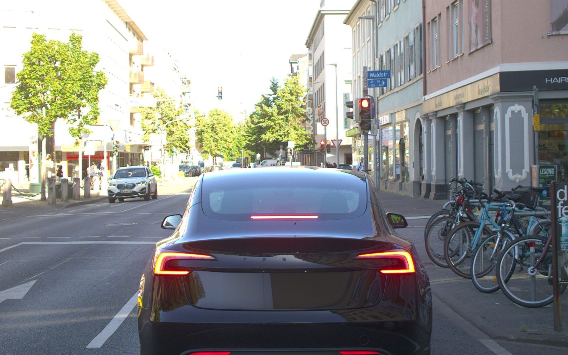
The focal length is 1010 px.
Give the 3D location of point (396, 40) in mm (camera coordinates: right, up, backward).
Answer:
(5715, 6661, -50765)

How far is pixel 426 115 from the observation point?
137ft

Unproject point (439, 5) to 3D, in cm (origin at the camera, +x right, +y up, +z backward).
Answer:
(595, 634, -3835)

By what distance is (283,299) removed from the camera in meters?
5.76

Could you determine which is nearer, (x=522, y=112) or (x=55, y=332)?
(x=55, y=332)

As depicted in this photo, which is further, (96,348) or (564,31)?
(564,31)

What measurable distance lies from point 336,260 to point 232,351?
0.77m

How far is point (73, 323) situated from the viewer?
31.3 ft

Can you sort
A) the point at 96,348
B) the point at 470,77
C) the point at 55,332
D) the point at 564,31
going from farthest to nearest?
the point at 470,77, the point at 564,31, the point at 55,332, the point at 96,348

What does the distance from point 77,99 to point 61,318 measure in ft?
116

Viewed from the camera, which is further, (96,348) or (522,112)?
(522,112)

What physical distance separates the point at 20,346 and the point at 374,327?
384 cm

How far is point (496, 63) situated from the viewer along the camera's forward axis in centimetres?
2903

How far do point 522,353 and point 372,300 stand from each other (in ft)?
8.64

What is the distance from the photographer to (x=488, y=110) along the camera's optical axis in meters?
30.0

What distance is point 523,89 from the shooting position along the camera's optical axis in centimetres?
2707

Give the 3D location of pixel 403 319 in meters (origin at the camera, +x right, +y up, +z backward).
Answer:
(0.68, -0.81, -5.70)

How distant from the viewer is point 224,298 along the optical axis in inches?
226

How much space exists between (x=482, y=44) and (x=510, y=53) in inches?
130

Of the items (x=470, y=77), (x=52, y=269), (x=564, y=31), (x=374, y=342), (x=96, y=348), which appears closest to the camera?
(x=374, y=342)

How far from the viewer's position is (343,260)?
5.74 metres

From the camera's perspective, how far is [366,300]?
572 cm

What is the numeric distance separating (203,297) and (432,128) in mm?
34174
